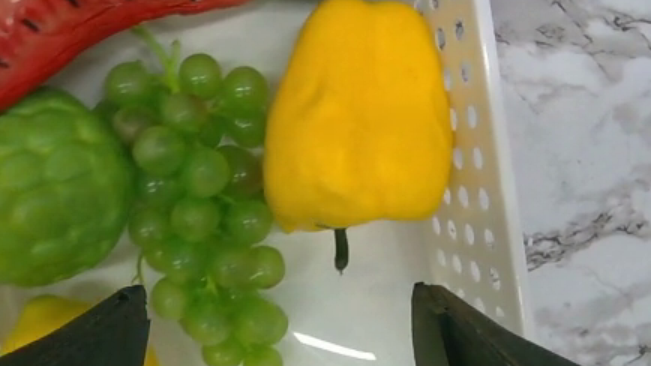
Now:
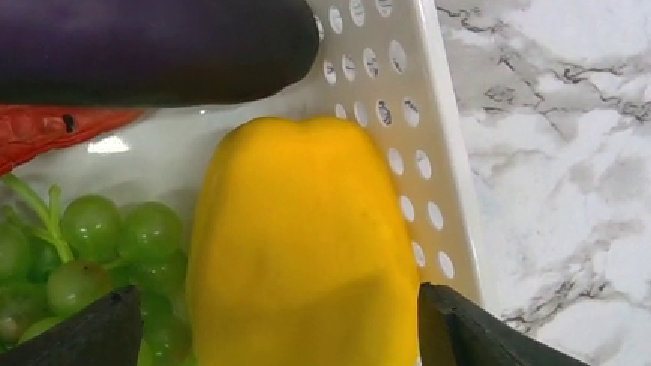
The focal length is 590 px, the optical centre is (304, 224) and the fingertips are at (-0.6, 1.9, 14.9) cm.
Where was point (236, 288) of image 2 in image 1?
[302, 112]
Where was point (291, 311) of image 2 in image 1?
[342, 133]
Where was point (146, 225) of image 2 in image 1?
[240, 80]
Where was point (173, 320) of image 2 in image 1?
[250, 158]
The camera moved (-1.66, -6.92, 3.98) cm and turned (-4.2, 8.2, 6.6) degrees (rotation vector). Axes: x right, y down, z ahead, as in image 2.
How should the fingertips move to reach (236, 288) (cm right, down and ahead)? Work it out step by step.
In image 1: (302, 112)
Lens distortion: small
Without the rotation = (302, 112) rotated by (4.2, -8.2, -6.6) degrees = (200, 71)
Shift in y = 71 - 288 = -217 px
Pixels from centre = 71 - 224 = -153 px
Depth = (focal length × move down - pixels from centre × move ahead) / shift = (590 × (-6.92) - (-153) × 3.98) / (-217) = (-4082.8 - (-608.94)) / (-217) = -3473.86 / (-217) = 16.0 cm
Right of the camera = (x - centre x) × depth / focal length = (236 - 304) × 16.0 / 590 = -1.8 cm
Down from the camera = (y - centre y) × depth / focal length = (288 - 224) × 16.0 / 590 = 1.7 cm
Offset = (right, down, depth) - fingertips = (-1.8, 1.7, 16.0) - (-0.6, 1.9, 14.9) = (-1.2, -0.2, 1.1) cm
Would closing now pinch that exact spot? maybe
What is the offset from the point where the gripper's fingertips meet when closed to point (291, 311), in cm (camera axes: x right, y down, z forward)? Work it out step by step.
In image 1: (342, 133)
Lens distortion: small
Without the rotation = (342, 133) rotated by (4.2, -8.2, -6.6) degrees = (244, 89)
Shift in y = 89 - 311 = -222 px
Pixels from centre = 89 - 224 = -135 px
Depth = (focal length × move down - pixels from centre × move ahead) / shift = (590 × (-6.92) - (-135) × 3.98) / (-222) = (-4082.8 - (-537.3)) / (-222) = -3545.5 / (-222) = 16.0 cm
Right of the camera = (x - centre x) × depth / focal length = (291 - 304) × 16.0 / 590 = -0.4 cm
Down from the camera = (y - centre y) × depth / focal length = (311 - 224) × 16.0 / 590 = 2.4 cm
Offset = (right, down, depth) - fingertips = (-0.4, 2.4, 16.0) - (-0.6, 1.9, 14.9) = (0.2, 0.5, 1.1) cm
Would closing now pinch that exact spot? maybe
